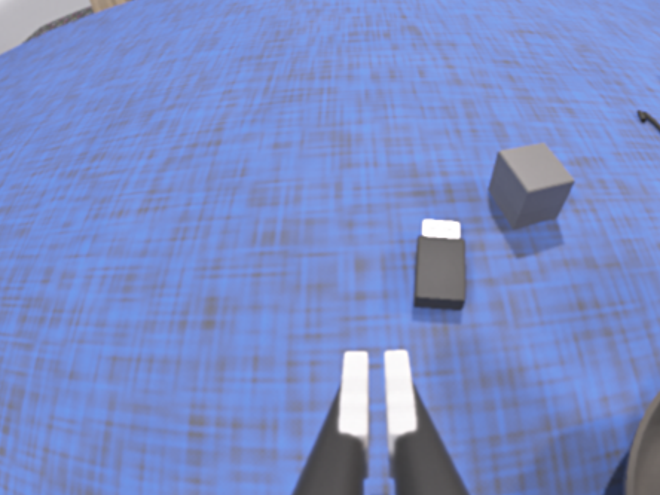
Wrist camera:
How far is the cube at pixel 529,185 from where the picture was taken, in inches? No need to be exact. Answer in JSON. -> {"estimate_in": 6}
How far is the plug at pixel 440,268 from where the picture was taken, in inches? No need to be exact. Answer in JSON. -> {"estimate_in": 7}
How far is the spot at 576,400 from where the picture was taken, in inches? No need to be exact. Answer in JSON. -> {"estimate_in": 5}
How far is the spot at 34,217 from where the picture was taken, in inches? No need to be exact. Answer in JSON. -> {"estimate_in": 9}
How far is the spot at 211,8 from where the picture was taken, in inches? No need to be exact. Answer in JSON. -> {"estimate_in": 17}
How far is the spot at 471,144 from where the picture was taken, in inches? No need to be exact. Answer in JSON. -> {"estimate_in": 9}
